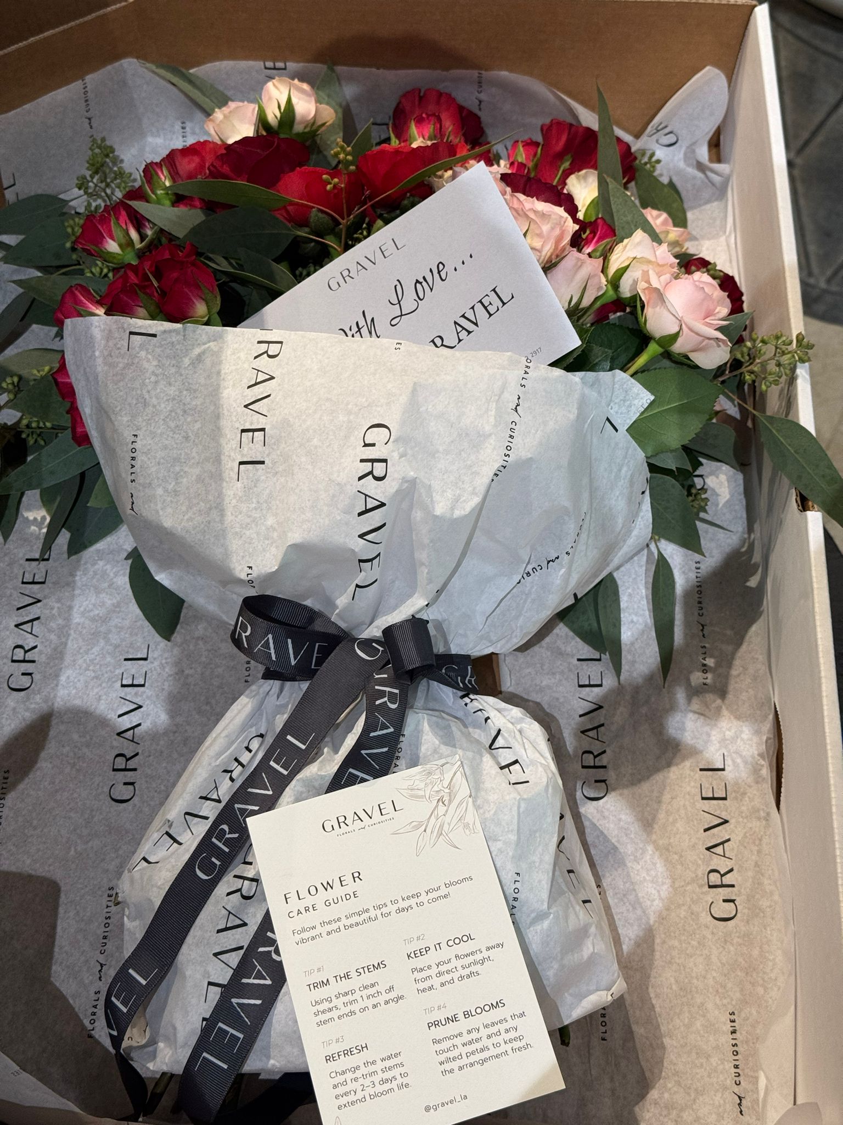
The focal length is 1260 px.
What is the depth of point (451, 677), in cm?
53.0
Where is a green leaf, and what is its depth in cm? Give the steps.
Location: (663, 611)
Edge pixels: (657, 544), (666, 683)
Span in the image = √((666 - 657)² + (683 - 544)²) = 139 px
Real span ≈ 6.6 cm
Distance from the camera = focal length × real span / span in the image = 1260 × 6.6 / 139 = 59.8 cm
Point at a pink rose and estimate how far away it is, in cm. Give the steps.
Location: (687, 314)
Edge pixels: (645, 270), (726, 359)
Span in the image = √((726 - 645)² + (359 - 270)²) = 120 px
Real span ≈ 4.9 cm
Distance from the camera = focal length × real span / span in the image = 1260 × 4.9 / 120 = 51.5 cm
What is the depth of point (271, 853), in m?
0.495
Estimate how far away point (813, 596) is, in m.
0.542
